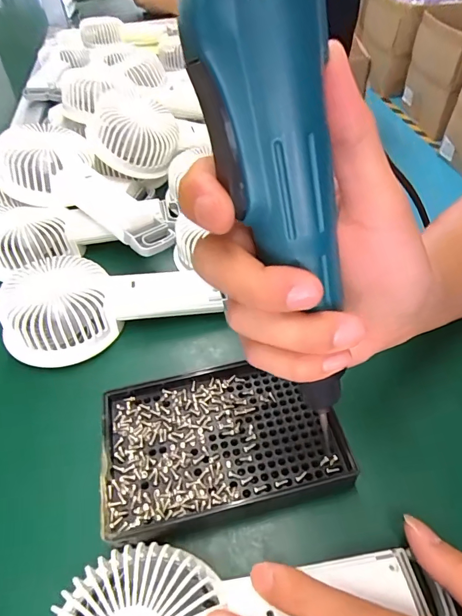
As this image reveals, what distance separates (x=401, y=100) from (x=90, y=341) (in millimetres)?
2356

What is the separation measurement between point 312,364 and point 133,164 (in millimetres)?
311

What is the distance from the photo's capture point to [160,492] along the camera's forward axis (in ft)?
0.72

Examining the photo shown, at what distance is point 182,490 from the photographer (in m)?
0.22

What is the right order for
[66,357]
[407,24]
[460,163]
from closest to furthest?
[66,357] → [460,163] → [407,24]

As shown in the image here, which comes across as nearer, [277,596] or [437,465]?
[277,596]

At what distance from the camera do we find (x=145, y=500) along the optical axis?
0.22 meters

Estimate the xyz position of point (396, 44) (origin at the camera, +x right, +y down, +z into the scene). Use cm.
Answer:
(85.8, -135.7, 210.1)

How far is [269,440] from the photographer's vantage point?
0.778ft

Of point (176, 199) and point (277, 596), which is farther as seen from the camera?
point (176, 199)

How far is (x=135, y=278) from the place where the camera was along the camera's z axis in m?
0.31

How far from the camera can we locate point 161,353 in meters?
0.32

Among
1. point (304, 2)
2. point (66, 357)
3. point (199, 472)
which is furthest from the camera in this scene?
point (66, 357)

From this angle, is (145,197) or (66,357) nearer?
(66,357)

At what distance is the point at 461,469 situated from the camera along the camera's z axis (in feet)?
0.77

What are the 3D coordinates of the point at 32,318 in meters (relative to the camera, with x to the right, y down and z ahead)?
(-0.138, 0.008, 0.282)

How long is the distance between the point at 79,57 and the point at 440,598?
2.526 feet

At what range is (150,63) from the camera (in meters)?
0.51

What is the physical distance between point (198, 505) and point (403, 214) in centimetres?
17.6

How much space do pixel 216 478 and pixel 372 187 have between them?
0.558ft

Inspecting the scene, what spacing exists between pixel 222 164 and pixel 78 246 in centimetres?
27.2

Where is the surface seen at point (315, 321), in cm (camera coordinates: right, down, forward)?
(3.3, 0.5, 15.5)

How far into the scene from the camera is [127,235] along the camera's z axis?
1.075 feet
